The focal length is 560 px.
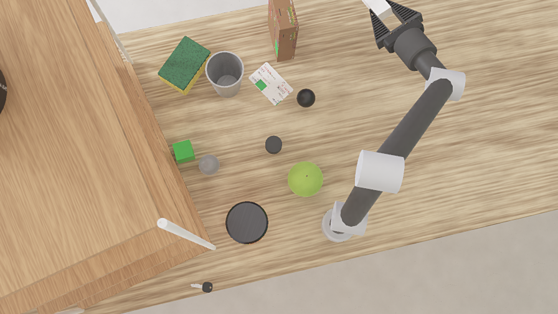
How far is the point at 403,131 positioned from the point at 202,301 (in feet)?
3.961

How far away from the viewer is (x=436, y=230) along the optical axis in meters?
1.155

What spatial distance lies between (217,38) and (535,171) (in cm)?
73.5

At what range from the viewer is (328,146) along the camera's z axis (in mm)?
1182

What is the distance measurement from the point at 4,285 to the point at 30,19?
265 mm

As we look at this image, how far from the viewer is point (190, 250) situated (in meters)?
1.116

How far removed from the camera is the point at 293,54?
46.89 inches

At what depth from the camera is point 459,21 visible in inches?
49.14

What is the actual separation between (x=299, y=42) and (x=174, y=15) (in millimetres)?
948

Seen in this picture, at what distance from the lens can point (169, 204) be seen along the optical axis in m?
0.740

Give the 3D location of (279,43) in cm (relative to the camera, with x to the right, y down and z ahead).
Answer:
(0.1, -22.4, 111.7)

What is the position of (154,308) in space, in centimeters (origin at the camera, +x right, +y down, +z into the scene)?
(-40.4, 49.1, 183.1)

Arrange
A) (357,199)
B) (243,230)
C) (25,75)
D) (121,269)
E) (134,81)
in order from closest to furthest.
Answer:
(25,75) < (357,199) < (121,269) < (243,230) < (134,81)

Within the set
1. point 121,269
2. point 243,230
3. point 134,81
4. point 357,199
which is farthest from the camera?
point 134,81

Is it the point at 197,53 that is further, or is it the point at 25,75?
the point at 197,53

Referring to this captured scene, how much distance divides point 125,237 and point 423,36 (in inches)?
28.32

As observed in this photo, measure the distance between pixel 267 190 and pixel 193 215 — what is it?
157mm

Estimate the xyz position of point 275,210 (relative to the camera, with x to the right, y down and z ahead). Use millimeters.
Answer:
(-7, 109, 1153)

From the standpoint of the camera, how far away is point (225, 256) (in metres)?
1.131

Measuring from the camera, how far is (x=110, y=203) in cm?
54.2

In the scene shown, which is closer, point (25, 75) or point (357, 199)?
point (25, 75)

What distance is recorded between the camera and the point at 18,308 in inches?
27.89

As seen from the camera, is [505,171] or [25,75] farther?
[505,171]
